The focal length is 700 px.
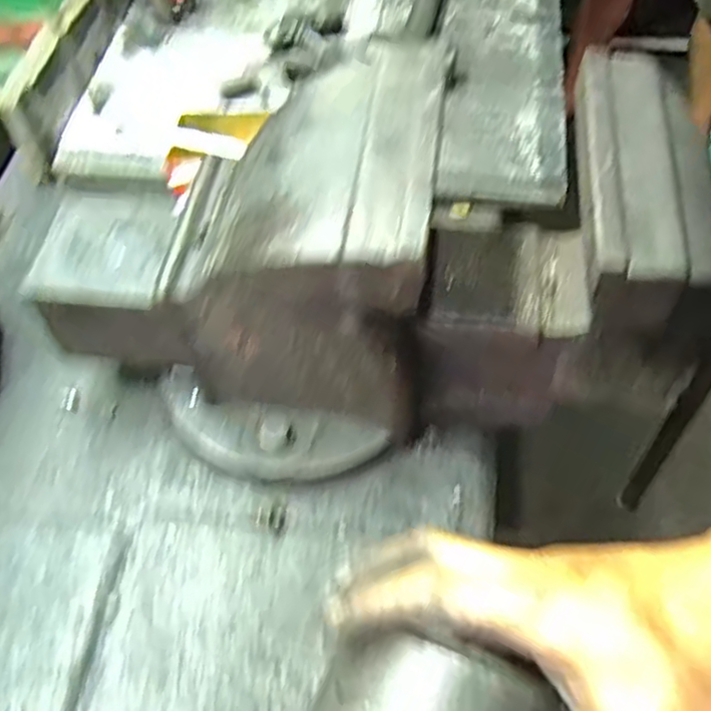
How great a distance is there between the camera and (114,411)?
64.8 cm

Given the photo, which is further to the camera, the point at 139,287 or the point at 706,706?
the point at 139,287

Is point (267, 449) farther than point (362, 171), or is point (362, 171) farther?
point (267, 449)

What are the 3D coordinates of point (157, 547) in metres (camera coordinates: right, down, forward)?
(-0.163, 0.159, 0.578)

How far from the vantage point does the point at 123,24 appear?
949 millimetres

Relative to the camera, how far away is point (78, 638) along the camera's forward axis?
0.538 metres

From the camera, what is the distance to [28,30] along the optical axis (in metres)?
1.123

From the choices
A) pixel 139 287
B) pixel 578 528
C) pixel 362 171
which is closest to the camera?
pixel 362 171

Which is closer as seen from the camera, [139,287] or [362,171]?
[362,171]

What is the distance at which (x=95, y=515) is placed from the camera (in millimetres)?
596

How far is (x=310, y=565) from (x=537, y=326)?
258 millimetres

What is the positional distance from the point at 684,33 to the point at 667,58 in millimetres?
110

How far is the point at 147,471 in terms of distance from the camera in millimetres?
617

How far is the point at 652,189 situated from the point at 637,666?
26.9cm

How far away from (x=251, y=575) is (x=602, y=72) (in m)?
0.446

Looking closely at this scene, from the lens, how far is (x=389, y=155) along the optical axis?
43.1cm

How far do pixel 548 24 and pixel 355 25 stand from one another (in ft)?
0.817

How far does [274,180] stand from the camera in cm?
46.8

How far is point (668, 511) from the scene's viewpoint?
1455 millimetres

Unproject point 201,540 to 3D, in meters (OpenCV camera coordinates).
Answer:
(-0.129, 0.154, 0.582)

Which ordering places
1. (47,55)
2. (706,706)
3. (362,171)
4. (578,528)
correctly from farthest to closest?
(578,528) → (47,55) → (362,171) → (706,706)

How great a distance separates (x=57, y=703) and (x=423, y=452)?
0.338m

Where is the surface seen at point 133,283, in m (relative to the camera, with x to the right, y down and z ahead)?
(-0.166, -0.054, 0.537)
